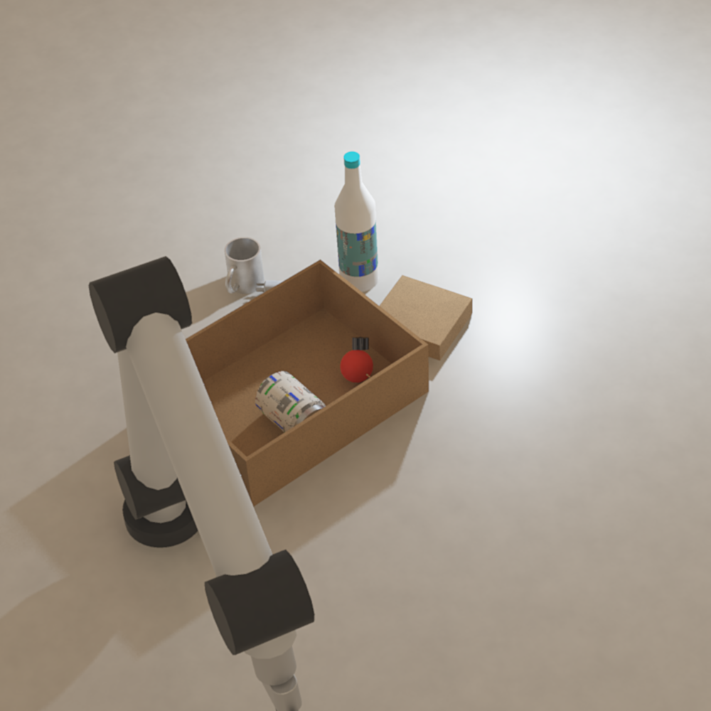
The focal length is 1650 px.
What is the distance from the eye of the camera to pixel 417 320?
304.1cm

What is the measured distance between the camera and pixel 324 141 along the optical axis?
11.437ft

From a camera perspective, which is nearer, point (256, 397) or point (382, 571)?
point (382, 571)

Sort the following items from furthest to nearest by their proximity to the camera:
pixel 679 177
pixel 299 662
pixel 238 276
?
pixel 679 177, pixel 238 276, pixel 299 662

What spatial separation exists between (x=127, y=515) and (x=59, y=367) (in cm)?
41.9

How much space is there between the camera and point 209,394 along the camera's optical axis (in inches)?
117.58

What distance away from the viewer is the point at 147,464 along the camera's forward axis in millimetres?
2602

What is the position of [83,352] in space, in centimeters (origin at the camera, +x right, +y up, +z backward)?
(-50.7, 0.6, -308.0)

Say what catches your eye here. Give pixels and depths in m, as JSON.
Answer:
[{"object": "gear", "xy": [360, 343], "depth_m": 2.959}, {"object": "jar", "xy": [286, 400], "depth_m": 2.858}]

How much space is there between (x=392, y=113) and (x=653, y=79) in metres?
0.572

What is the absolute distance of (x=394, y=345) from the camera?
2.973 metres

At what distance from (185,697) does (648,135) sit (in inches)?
62.92

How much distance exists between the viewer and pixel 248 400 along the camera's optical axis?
2971mm

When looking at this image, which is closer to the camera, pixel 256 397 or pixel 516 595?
pixel 516 595

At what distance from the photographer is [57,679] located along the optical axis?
2579mm

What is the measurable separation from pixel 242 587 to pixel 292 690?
0.671 feet

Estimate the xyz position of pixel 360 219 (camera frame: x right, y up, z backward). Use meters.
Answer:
(0.008, 0.250, -3.029)

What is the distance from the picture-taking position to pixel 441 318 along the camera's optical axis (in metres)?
3.042
